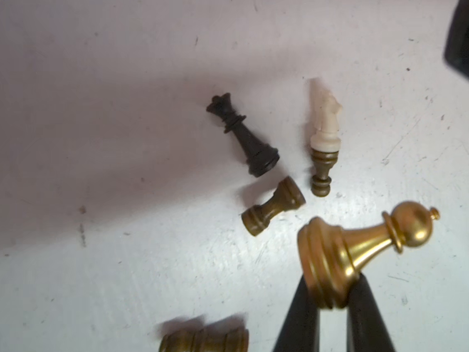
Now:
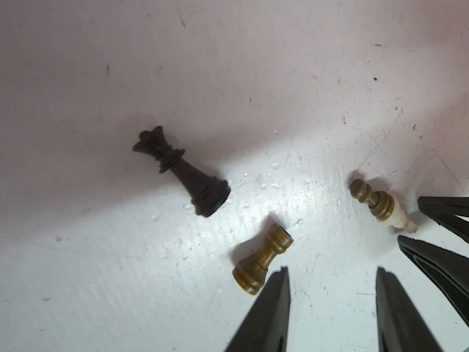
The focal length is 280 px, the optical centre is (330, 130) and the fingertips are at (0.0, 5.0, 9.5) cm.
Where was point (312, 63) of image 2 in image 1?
[355, 51]
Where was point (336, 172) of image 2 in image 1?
[372, 151]
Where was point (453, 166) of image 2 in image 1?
out of view
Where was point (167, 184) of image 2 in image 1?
[229, 143]
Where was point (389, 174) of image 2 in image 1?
[419, 159]
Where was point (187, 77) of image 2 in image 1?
[254, 53]
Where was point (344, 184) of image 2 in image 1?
[378, 163]
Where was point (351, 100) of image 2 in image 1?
[387, 87]
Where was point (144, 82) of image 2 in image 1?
[221, 54]
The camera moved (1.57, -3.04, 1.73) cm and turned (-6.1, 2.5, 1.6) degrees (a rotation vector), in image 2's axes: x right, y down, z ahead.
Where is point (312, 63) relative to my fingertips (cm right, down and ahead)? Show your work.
Match in image 1: (355, 51)
Lens distortion: small
With the camera's turn undone = (355, 51) rotated by (6.1, -2.5, -1.6) degrees = (341, 17)
Disparity in y = 17 − 63 = -46 px
Pixels from centre = 17 − 130 = -113 px
Depth = (focal length × move down − pixels from centre × move ahead) / disparity = (280 × (-3.04) − (-113) × 1.73) / (-46) = (-851.2 − (-195.49)) / (-46) = -655.71 / (-46) = 14.3 cm
Right of the camera ≈ -0.9 cm
Down from the camera ≈ -3.2 cm
Offset = (right, down, depth) − fingertips = (-0.9, -3.2, 14.3) − (0.0, 5.0, 9.5) = (-0.9, -8.2, 4.8) cm
Between the fingers? no
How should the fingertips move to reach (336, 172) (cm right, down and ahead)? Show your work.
Match in image 1: (372, 151)
Lens distortion: small
With the camera's turn undone = (372, 151) rotated by (6.1, -2.5, -1.6) degrees = (360, 120)
Disparity in y = 120 − 172 = -52 px
Pixels from centre = 120 − 130 = -10 px
Depth = (focal length × move down − pixels from centre × move ahead) / disparity = (280 × (-3.04) − (-10) × 1.73) / (-52) = (-851.2 − (-17.3)) / (-52) = -833.9 / (-52) = 16.0 cm
Right of the camera = (x − centre x) × depth / focal length = (336 − 330) × 16.0 / 280 = 0.3 cm
Down from the camera = (y − centre y) × depth / focal length = (172 − 130) × 16.0 / 280 = 2.4 cm
Offset = (right, down, depth) − fingertips = (0.3, 2.4, 16.0) − (0.0, 5.0, 9.5) = (0.3, -2.6, 6.5) cm
Between the fingers? no
